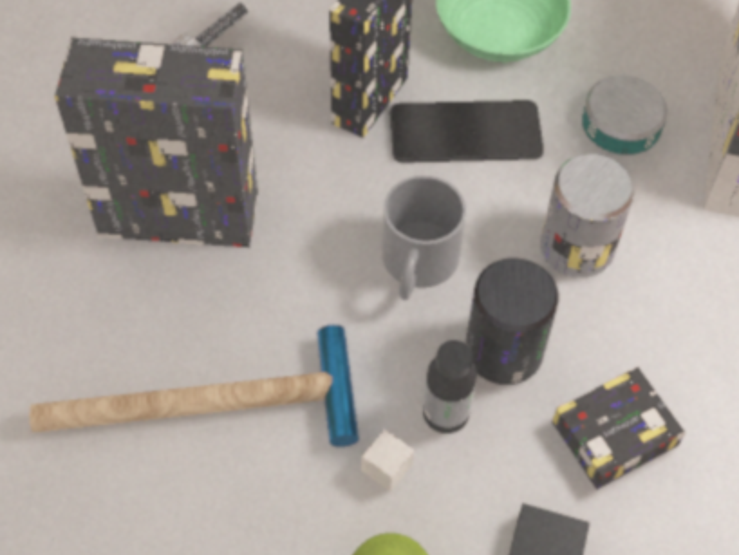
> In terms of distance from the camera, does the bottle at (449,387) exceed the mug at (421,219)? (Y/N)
N
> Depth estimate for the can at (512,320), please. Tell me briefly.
1.057 m from the camera.
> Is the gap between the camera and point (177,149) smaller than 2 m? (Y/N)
Y
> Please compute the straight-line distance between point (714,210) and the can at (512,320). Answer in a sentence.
My estimate is 0.312 m.
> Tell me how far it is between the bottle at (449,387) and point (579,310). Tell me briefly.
Just about 0.202 m.
